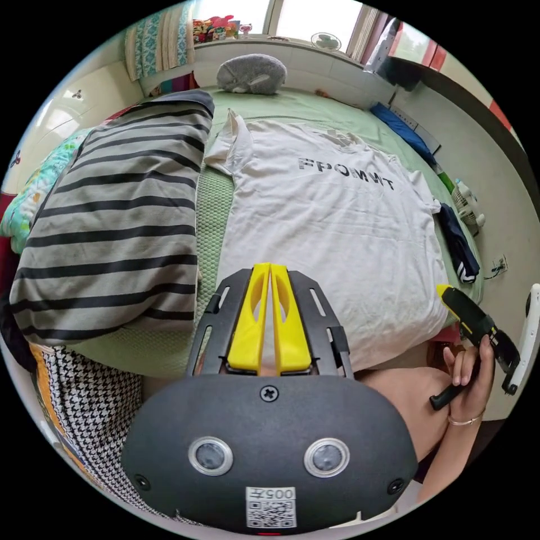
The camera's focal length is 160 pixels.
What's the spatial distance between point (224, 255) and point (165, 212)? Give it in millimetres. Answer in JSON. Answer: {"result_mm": 117}
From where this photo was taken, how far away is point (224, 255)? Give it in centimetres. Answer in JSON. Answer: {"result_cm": 25.7}
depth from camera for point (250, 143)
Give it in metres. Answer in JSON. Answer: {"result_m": 0.324}
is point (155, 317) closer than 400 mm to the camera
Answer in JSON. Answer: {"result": true}
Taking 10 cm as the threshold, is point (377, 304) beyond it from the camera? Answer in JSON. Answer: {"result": true}
